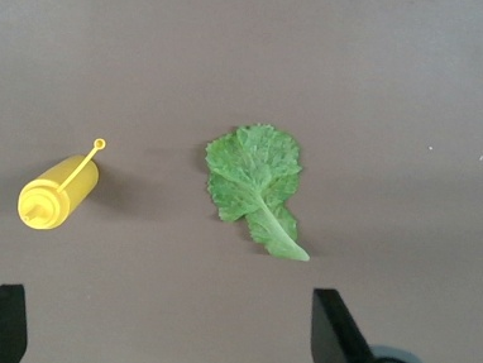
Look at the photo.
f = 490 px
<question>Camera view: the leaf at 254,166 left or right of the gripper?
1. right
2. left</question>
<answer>1</answer>
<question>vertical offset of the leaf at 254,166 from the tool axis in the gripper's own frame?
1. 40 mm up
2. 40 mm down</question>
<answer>2</answer>
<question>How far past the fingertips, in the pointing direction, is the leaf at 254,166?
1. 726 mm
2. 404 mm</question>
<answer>2</answer>
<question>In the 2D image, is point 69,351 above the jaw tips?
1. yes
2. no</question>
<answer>2</answer>
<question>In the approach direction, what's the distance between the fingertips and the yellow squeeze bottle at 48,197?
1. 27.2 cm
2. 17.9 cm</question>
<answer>1</answer>
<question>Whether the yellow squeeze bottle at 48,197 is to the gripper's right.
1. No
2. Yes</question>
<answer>1</answer>
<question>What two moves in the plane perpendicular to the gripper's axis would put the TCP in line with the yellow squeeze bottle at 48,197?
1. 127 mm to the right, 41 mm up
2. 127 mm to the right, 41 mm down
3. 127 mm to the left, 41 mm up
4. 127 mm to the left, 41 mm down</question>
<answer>4</answer>
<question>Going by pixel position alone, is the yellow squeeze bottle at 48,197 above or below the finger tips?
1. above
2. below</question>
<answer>1</answer>
